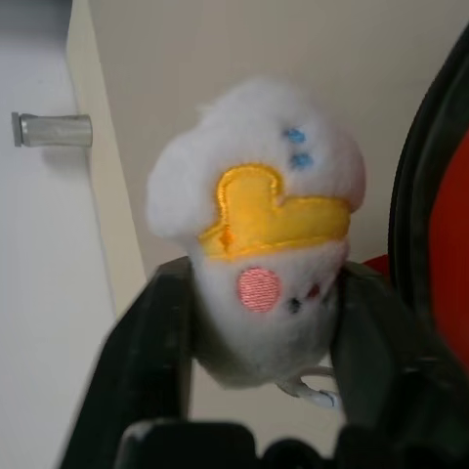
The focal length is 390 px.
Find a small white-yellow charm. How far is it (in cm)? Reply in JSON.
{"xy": [255, 195], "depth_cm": 7.5}
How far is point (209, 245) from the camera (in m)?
0.078
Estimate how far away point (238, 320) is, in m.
0.077
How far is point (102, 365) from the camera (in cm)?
6.8
